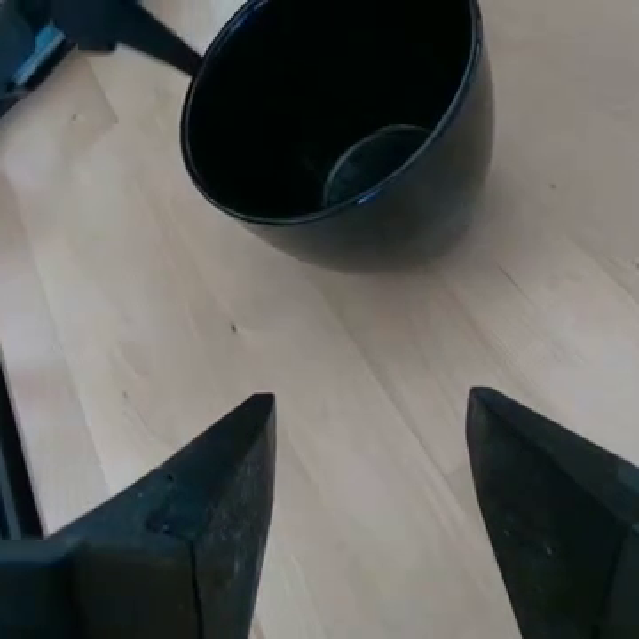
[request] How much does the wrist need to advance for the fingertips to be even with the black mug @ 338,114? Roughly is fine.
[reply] 0.17 m.
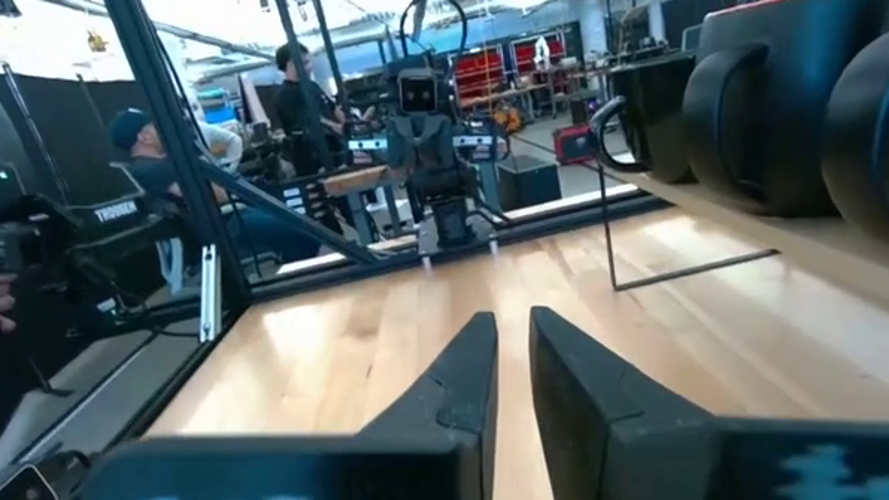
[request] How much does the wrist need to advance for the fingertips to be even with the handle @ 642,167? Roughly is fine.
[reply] 0.31 m.
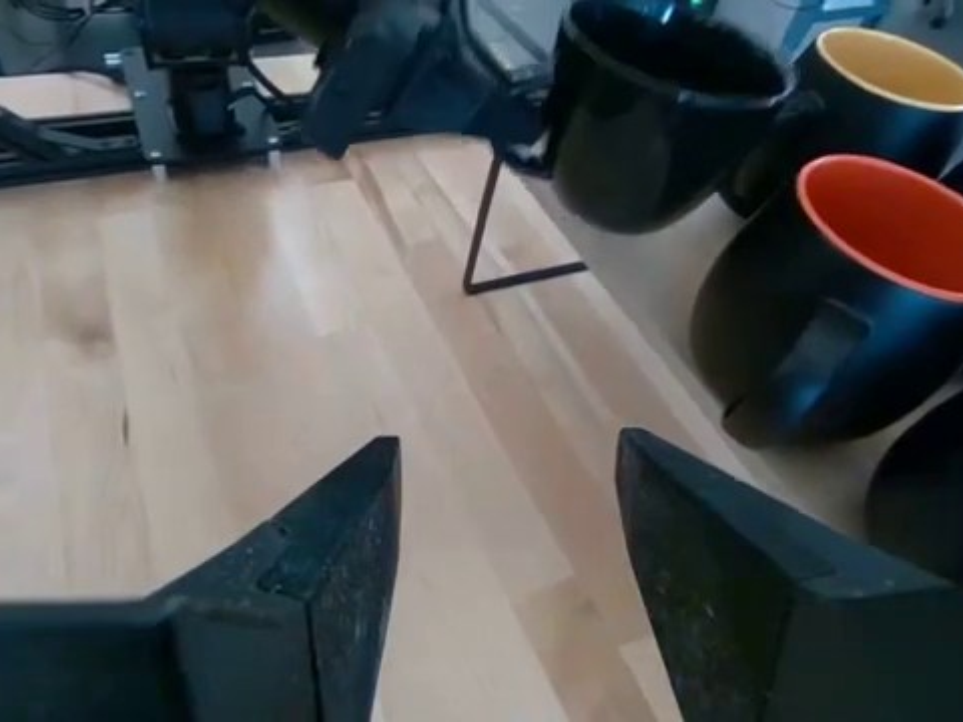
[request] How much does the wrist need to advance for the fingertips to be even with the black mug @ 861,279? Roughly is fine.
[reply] 0.14 m.
